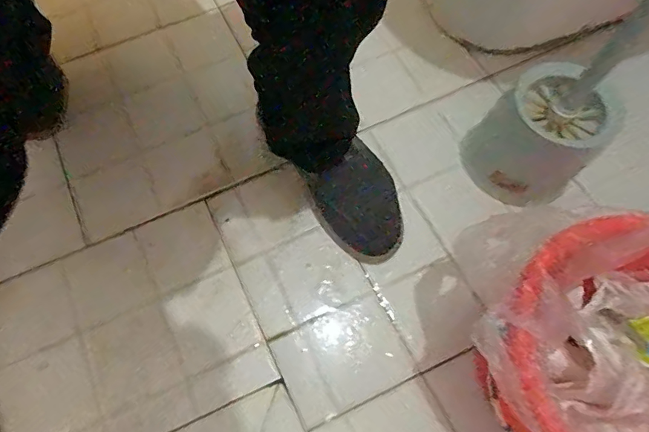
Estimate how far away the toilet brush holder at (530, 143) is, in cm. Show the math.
Edges: (584, 67), (474, 183)
Actual size ≈ 19.2 cm
Apparent size = √((584 − 474)² + (183 − 67)²) = 160 px
Focal length ≈ 450 px
Distance = focal length × actual size ÷ apparent size = 450 × 19.2 ÷ 160 = 54.0 cm
